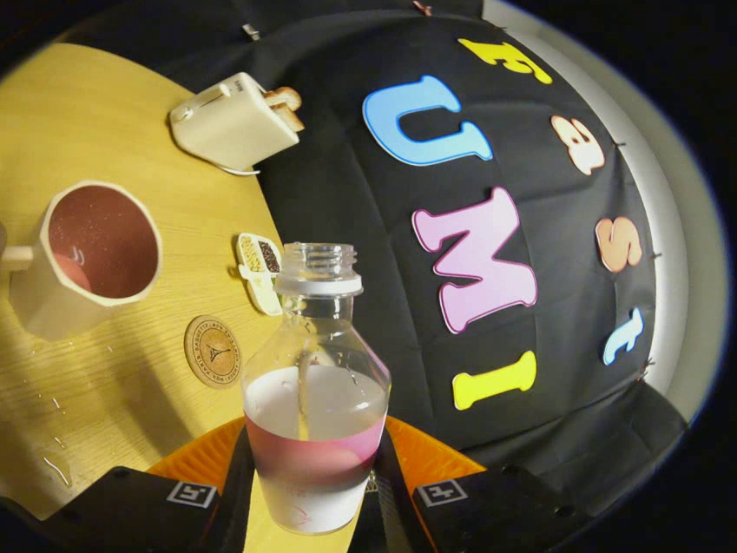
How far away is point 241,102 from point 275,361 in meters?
0.411

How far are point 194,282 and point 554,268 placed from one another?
0.840m

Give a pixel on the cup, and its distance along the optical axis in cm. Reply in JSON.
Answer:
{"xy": [90, 258], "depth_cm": 12.4}

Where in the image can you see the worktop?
[16,393]

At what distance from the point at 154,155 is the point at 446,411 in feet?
3.153

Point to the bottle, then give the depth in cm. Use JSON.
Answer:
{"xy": [315, 393], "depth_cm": 8.3}

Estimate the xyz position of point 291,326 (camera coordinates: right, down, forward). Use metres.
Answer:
(-0.026, 0.020, 0.094)

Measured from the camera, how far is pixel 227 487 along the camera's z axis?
5.7cm

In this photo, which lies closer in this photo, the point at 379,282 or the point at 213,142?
the point at 213,142

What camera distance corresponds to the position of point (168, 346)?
0.201m

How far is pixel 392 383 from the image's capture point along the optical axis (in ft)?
2.349

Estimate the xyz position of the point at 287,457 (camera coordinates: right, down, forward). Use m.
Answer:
(-0.026, 0.075, 0.080)

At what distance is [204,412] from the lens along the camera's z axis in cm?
19.9

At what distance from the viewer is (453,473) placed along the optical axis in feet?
0.238

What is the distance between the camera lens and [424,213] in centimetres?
65.9

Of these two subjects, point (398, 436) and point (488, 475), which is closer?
point (488, 475)

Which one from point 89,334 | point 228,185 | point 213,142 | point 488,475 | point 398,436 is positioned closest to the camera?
point 488,475

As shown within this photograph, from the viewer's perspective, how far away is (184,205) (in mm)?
327

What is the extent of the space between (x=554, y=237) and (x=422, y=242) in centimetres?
40.6

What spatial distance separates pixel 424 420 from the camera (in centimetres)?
73.7
